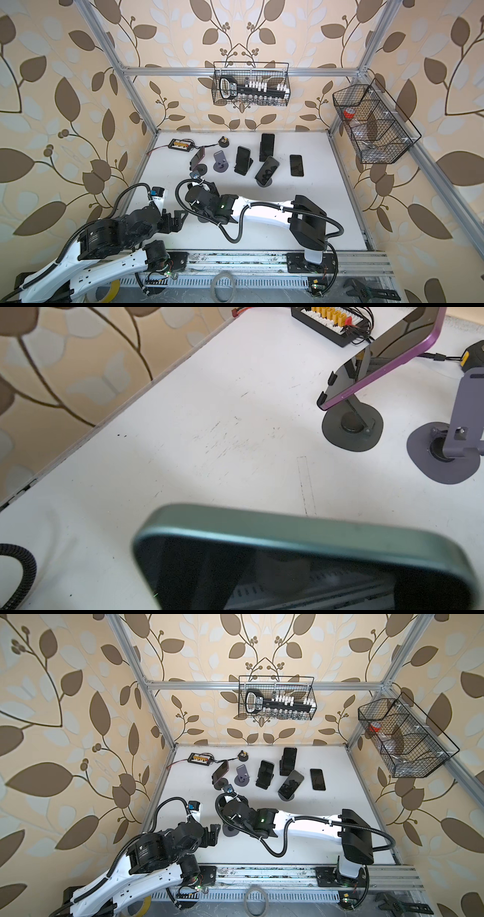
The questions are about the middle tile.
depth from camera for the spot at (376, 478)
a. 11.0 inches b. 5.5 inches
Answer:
a
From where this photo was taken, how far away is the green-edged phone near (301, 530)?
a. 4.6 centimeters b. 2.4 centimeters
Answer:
a
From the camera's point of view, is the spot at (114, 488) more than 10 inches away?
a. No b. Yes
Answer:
b
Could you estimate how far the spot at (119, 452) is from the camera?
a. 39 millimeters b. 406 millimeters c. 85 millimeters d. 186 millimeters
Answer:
b
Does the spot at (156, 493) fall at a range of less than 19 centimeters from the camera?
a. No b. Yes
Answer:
a
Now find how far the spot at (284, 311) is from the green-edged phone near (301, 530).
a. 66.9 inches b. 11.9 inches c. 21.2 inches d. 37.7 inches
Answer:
c
